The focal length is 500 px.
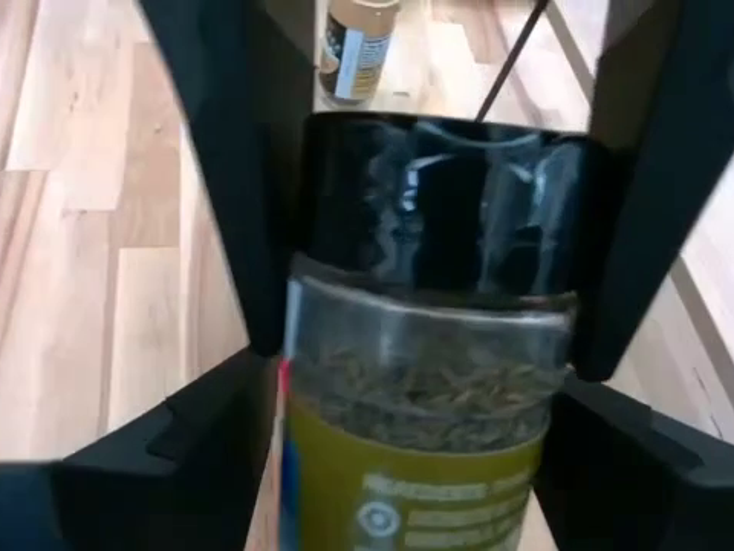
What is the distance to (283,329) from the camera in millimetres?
78

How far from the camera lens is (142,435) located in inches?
2.46

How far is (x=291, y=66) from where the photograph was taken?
0.086 meters

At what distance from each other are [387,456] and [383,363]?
13 mm

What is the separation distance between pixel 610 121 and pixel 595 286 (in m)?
0.024

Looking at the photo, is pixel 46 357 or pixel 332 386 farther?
pixel 46 357

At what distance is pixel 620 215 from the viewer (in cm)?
6.5

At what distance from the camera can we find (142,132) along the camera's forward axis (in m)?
0.416

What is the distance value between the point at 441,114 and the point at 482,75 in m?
0.086

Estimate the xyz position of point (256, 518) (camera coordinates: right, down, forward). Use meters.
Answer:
(-0.069, 0.150, 0.301)

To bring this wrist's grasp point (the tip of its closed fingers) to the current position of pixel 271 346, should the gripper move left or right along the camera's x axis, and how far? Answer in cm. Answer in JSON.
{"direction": "left", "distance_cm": 2.1}

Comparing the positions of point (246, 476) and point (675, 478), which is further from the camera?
point (246, 476)

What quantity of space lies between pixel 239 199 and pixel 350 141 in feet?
0.063

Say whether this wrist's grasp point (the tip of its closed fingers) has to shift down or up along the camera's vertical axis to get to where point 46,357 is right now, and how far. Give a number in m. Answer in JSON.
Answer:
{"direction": "down", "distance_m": 0.035}

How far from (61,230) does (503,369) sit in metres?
0.388

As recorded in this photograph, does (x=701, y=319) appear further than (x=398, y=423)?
Yes

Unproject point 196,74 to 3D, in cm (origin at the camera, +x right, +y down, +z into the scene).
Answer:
(-2.4, -2.8, 6.7)

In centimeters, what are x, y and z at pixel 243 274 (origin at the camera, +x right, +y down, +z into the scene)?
(-1.9, 0.0, 7.5)

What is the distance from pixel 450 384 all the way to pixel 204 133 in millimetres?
48

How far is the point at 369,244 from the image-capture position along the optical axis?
0.063 m

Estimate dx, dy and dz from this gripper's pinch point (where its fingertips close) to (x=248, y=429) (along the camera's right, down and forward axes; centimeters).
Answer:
(-2.5, 0.6, -2.9)

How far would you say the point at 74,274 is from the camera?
34.7 centimetres

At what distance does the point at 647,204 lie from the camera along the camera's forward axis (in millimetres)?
63

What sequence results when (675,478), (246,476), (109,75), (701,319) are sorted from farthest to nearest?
(109,75) > (701,319) > (246,476) > (675,478)

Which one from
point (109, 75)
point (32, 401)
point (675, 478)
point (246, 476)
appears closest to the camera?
point (675, 478)

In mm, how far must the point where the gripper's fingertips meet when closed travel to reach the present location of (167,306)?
284

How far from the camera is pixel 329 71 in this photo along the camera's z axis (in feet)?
1.455
